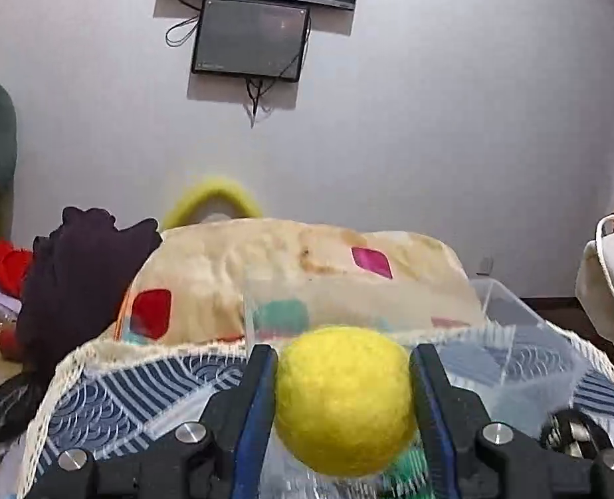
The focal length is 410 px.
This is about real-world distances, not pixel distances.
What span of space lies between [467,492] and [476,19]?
6.082 feet

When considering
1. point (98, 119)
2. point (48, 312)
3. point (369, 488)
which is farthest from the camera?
point (98, 119)

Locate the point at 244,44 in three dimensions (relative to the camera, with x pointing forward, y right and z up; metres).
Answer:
(1.309, -0.233, 0.721)

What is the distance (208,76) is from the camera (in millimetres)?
1397

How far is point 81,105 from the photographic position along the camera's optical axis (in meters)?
1.341

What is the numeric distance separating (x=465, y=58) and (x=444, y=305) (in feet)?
4.921

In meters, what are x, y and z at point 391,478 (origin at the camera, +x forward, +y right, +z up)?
(0.195, 0.043, -0.125)

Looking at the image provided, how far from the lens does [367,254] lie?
0.873m

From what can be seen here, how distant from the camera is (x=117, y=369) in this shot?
329 millimetres

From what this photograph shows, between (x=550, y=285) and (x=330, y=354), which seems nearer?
(x=330, y=354)

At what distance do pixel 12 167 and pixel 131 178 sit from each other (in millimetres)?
519

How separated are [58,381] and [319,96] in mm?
1390

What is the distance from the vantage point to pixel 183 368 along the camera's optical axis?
1.155 feet

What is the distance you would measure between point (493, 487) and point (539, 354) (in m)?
0.304

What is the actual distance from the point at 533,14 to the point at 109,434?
2.085m

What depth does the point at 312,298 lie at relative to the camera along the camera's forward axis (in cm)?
35.9

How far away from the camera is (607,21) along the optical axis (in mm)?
1493

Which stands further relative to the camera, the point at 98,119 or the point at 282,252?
the point at 98,119

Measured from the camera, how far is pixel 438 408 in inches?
3.46

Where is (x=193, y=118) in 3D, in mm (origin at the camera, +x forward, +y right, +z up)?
(1446, -436, 490)

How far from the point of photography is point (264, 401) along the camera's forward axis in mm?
99

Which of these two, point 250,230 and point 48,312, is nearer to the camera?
point 48,312

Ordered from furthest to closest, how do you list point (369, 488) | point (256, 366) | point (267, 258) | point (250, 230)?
point (250, 230) > point (267, 258) > point (369, 488) > point (256, 366)
